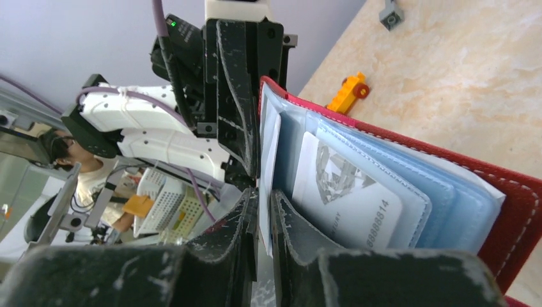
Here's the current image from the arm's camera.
Input: Figure out whether the surface at (16, 47) or the surface at (96, 89) is nearer the camera.
Output: The surface at (96, 89) is closest.
Input: Please report the distance between the lens and the surface at (491, 121).
Output: About 0.307 m.
Input: Which one's further back, the surface at (170, 69) or the surface at (68, 63)?
Output: Probably the surface at (68, 63).
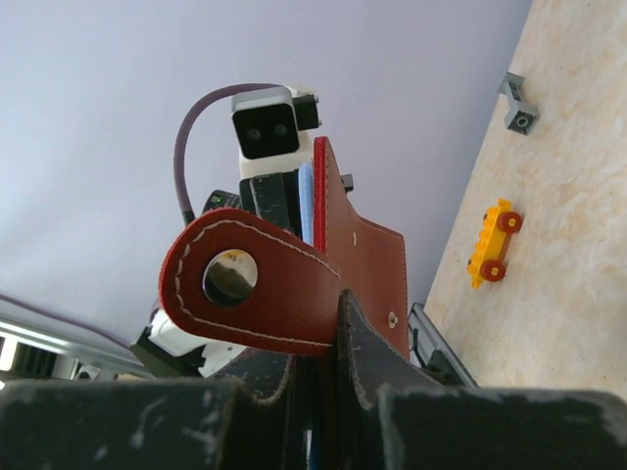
Input: Please report the distance between the lens and the surface at (388, 178).
Output: About 0.812 m.
Input: Which one's further back, the surface at (13, 338) or the surface at (584, 171)?
Output: Probably the surface at (13, 338).
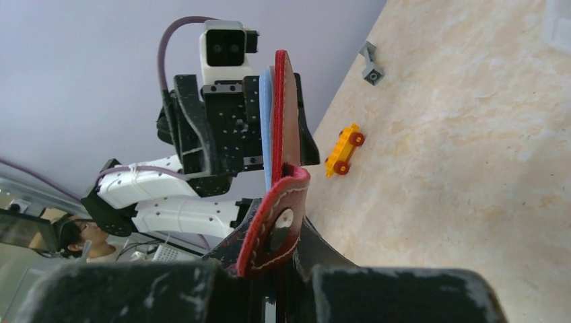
Input: Please report the distance between the lens and the surface at (417, 53).
Output: About 0.540 m.
Input: Which one's further back, the surface at (81, 124) or the surface at (240, 37)?
Output: Probably the surface at (81, 124).
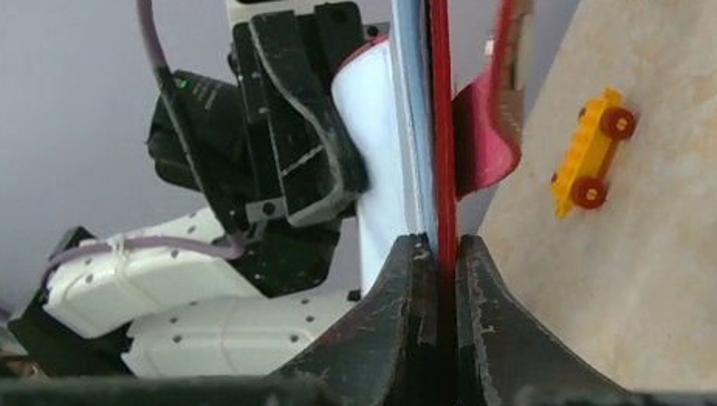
Input: Please report the distance between the lens and the surface at (499, 154).
Output: About 0.133 m.
Input: Which one's further back, the surface at (62, 50) or the surface at (688, 93)?
Output: Probably the surface at (62, 50).
